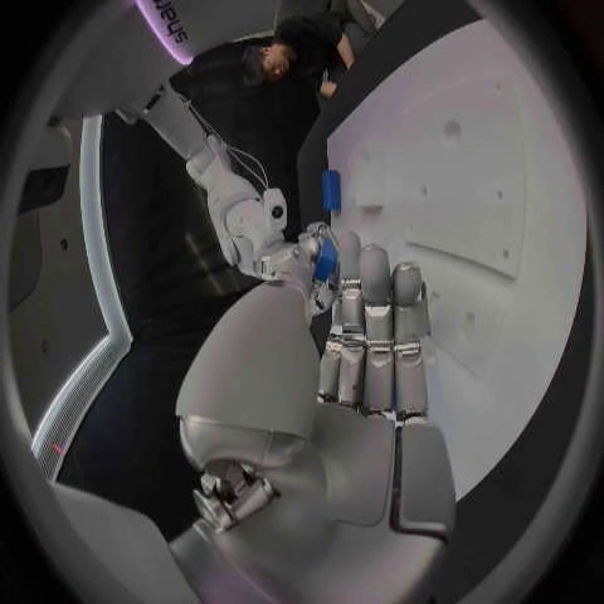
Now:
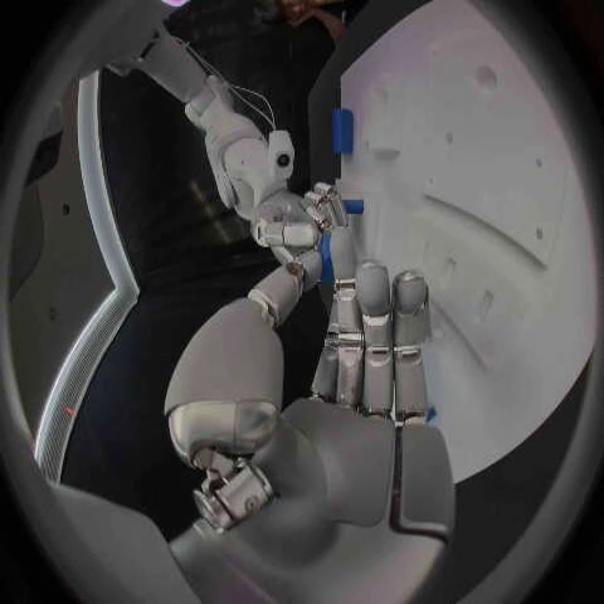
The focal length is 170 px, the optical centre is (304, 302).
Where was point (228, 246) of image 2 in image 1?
[221, 298]
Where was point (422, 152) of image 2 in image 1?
[402, 206]
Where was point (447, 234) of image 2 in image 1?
[428, 273]
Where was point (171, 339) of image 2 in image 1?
[165, 391]
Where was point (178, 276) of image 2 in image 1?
[171, 327]
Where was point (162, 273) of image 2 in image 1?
[156, 324]
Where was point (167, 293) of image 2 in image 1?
[161, 344]
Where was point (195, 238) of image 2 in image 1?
[189, 290]
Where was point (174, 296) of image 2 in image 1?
[167, 347]
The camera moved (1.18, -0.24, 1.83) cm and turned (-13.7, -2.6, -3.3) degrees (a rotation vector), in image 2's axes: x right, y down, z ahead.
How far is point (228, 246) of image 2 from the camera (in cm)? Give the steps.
Match in image 1: (221, 298)
Lens distortion: too large to triangulate
Estimated depth: about 144.3 cm
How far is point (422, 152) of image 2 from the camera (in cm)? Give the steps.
Match in image 1: (402, 206)
Lens distortion: too large to triangulate
Estimated depth: about 11.0 cm
